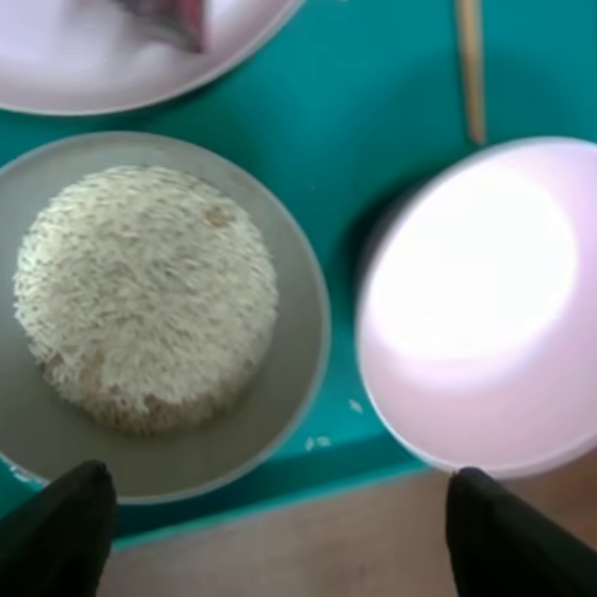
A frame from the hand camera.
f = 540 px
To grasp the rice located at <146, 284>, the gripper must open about nine centimetres.
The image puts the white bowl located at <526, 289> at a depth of twenty-two centimetres.
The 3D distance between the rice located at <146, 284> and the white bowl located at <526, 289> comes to fifteen centimetres.
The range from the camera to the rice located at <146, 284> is nineteen centimetres.
